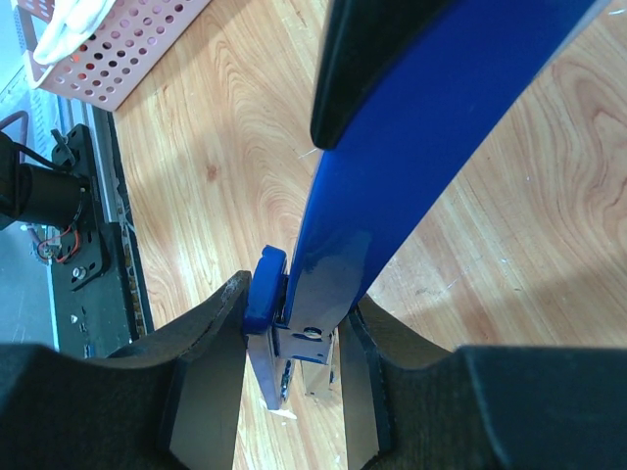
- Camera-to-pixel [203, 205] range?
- Roughly 35.0 centimeters from the viewpoint.
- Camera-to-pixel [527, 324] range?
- Roughly 20.9 centimeters from the viewpoint.
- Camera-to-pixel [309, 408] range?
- Roughly 26.6 centimeters from the viewpoint.
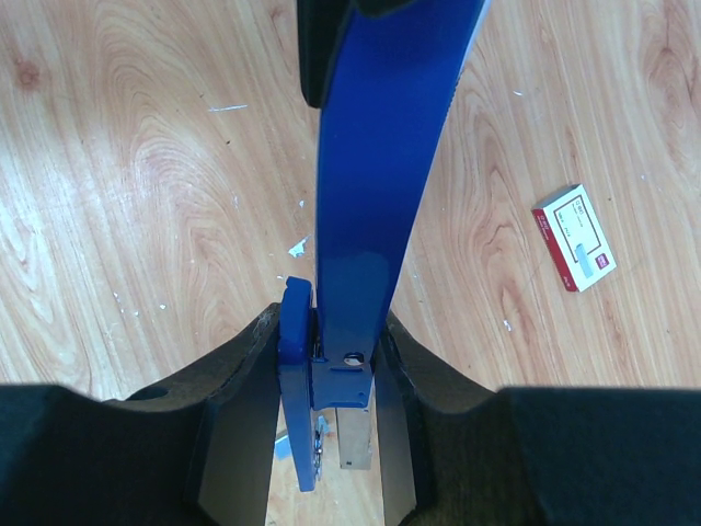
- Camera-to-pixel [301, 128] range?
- Roughly 26.5 centimeters from the viewpoint.
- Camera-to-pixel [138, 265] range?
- Roughly 24.5 centimeters from the viewpoint.
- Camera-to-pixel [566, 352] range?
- Roughly 31.9 centimeters from the viewpoint.
